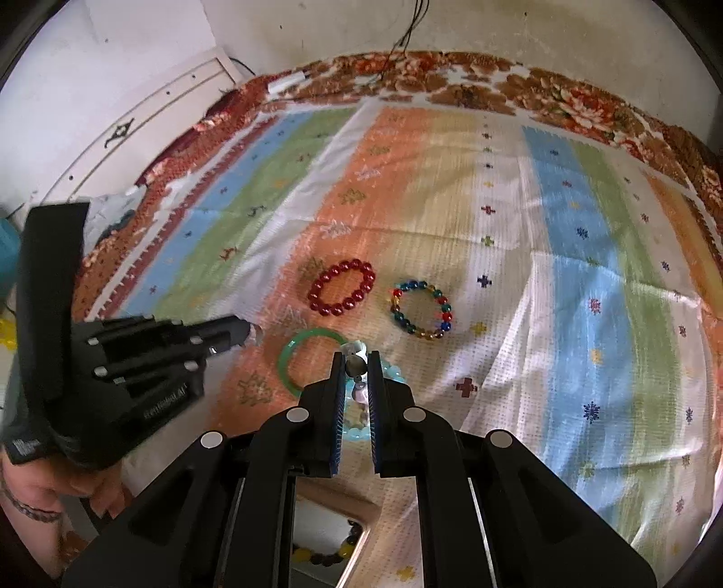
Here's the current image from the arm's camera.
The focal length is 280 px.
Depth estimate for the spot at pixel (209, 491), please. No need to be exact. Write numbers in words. Forty-four millimetres.
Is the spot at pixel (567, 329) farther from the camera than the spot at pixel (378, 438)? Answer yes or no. Yes.
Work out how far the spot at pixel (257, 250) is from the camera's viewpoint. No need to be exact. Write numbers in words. Three hundred fifty-six millimetres.
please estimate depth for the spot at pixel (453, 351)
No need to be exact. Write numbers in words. Two hundred forty-three millimetres.
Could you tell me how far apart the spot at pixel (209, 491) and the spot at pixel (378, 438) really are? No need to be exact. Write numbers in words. Forty-seven millimetres.
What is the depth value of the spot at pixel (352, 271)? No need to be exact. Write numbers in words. Three hundred fourteen millimetres.
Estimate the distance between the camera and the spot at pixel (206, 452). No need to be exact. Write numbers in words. Fifty-five millimetres.
